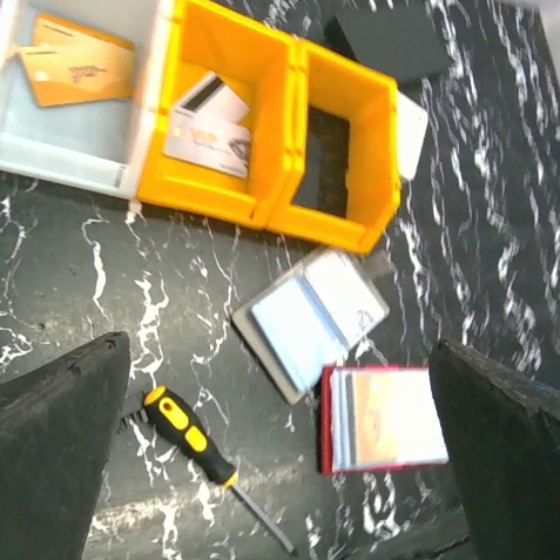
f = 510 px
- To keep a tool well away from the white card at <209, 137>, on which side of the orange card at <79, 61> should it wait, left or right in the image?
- Left.
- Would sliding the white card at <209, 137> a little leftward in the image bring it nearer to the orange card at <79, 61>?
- Yes.
